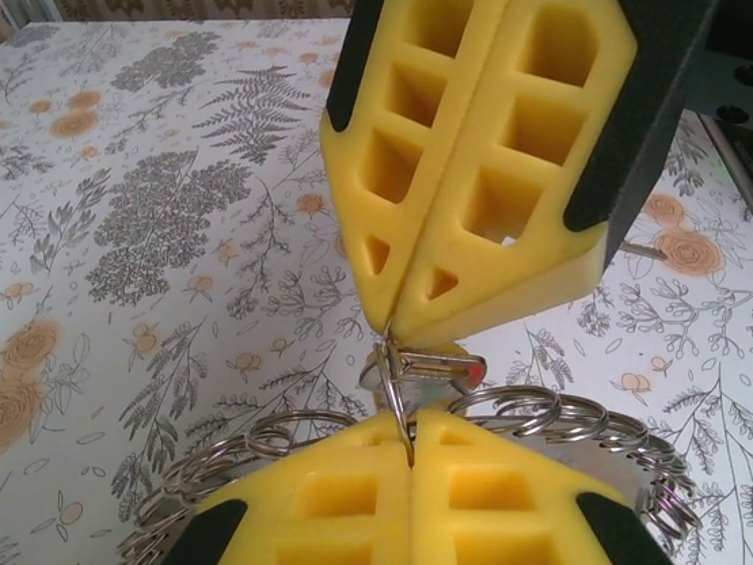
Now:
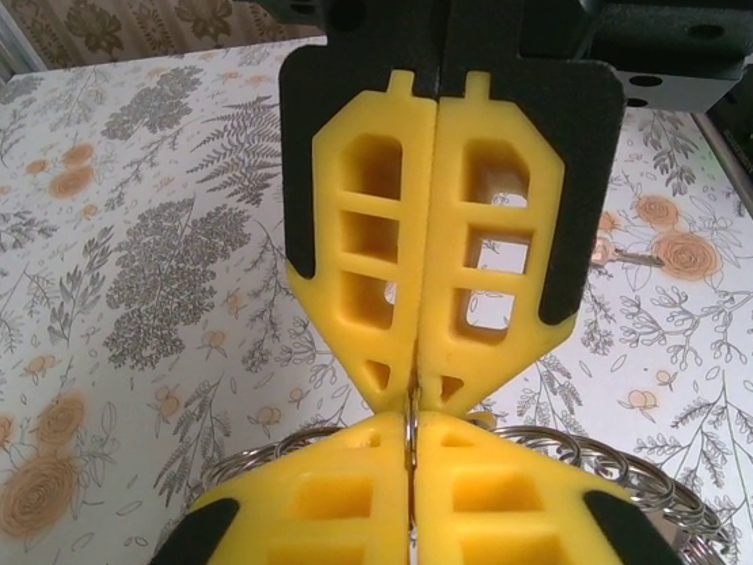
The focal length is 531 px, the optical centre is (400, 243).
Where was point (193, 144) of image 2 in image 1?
[202, 102]
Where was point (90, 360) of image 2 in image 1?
[69, 291]
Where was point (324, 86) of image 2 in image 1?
moved
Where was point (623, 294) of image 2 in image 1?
[623, 281]
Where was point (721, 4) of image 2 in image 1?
moved
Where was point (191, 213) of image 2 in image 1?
[193, 165]
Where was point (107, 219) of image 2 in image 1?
[106, 162]
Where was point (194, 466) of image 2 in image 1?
[165, 403]
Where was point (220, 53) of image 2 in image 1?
[240, 23]
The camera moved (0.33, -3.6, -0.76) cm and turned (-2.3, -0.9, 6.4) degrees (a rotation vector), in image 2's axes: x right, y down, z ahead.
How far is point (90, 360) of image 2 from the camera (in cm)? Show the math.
Same point in image 1: (69, 291)
Lens distortion: small
Without the rotation = (69, 291) rotated by (2.3, 0.9, -6.4) degrees = (88, 305)
Disparity in y = 305 - 360 = -55 px
Pixels from centre = 305 - 243 = 62 px
Depth = (focal length * move down - pixels from centre * move ahead) / disparity = (531 * (-3.6) - 62 * (-0.76)) / (-55) = (-1911.6 - (-47.12)) / (-55) = -1864.48 / (-55) = 33.9 cm
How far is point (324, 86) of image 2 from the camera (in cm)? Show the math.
Same point in image 1: it moved, so can't triangulate
Estimated depth ~ 8.5 cm
